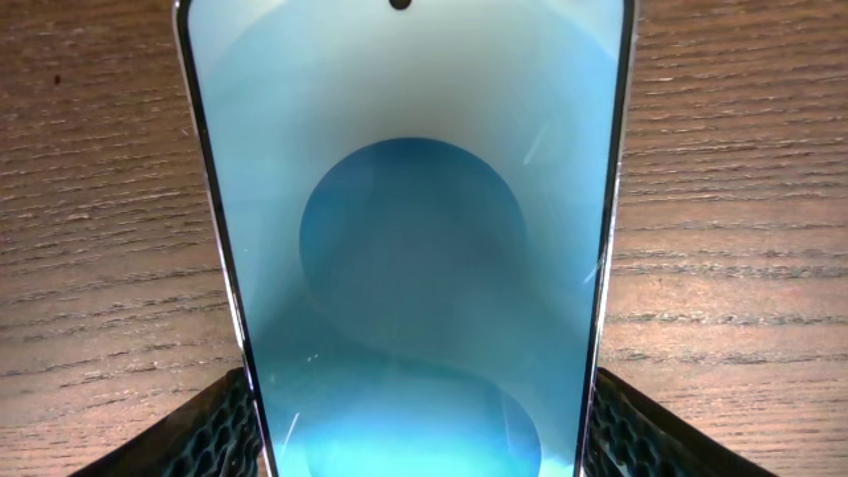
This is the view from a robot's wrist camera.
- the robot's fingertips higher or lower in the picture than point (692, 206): lower
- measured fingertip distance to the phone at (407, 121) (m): 0.06
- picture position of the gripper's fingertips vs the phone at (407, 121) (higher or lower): lower
